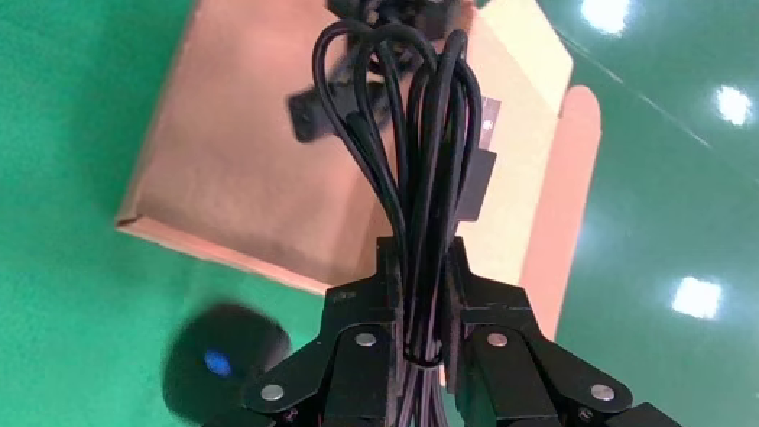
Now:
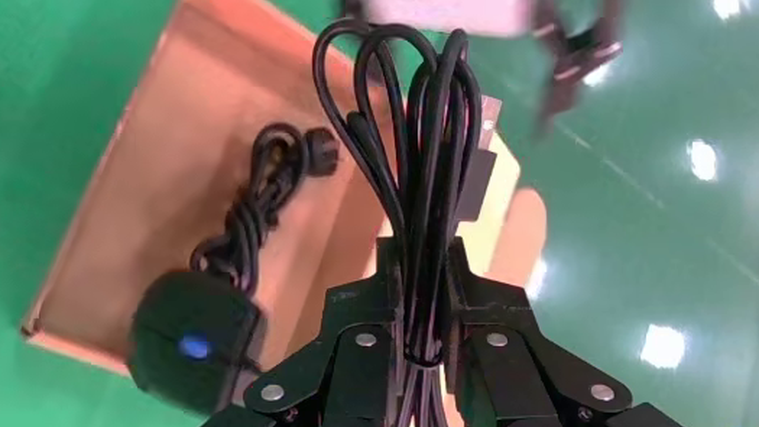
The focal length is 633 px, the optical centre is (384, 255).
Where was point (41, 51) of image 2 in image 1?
out of view
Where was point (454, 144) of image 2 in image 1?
on the gripper
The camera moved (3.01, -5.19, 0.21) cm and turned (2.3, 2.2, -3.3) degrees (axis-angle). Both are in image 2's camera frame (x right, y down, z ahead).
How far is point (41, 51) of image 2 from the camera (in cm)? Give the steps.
Match in image 1: out of view, so can't triangulate
Depth by eye ≈ 34.6 cm
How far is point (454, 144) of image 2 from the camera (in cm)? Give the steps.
Match in image 1: it moves with the camera, so can't triangulate
Depth by eye ≈ 14.2 cm
